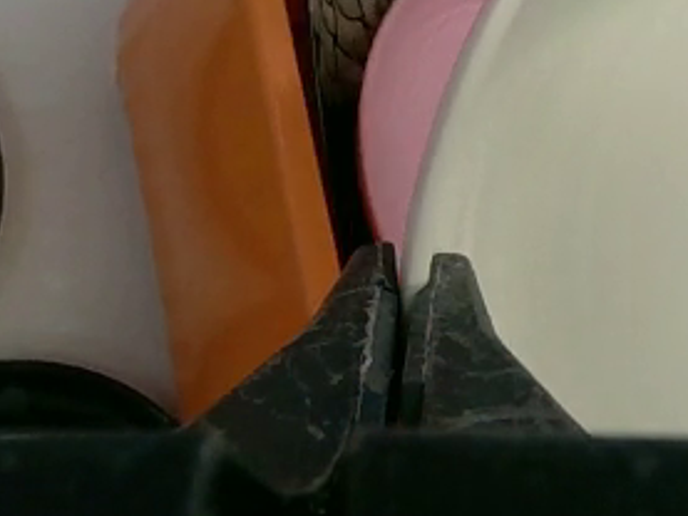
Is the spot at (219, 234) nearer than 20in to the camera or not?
yes
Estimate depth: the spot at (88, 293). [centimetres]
approximately 36cm
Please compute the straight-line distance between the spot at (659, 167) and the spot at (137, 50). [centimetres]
approximately 23cm
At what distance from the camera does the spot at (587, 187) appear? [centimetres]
approximately 16cm
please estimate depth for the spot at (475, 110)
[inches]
approximately 5in
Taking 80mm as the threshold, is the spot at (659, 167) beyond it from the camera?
yes
